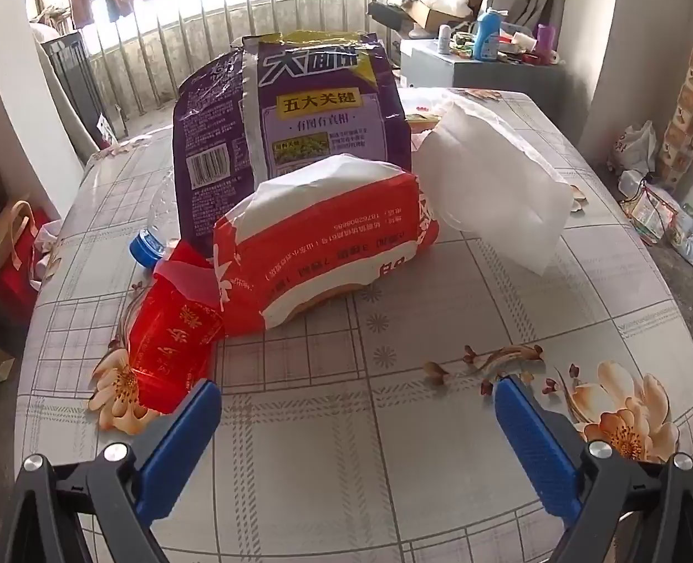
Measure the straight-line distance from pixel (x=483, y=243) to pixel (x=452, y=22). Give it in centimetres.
155.6cm

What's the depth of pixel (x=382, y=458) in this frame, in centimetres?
16.8cm

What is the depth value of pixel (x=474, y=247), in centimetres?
26.2cm

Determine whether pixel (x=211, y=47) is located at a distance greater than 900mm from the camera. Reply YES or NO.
YES

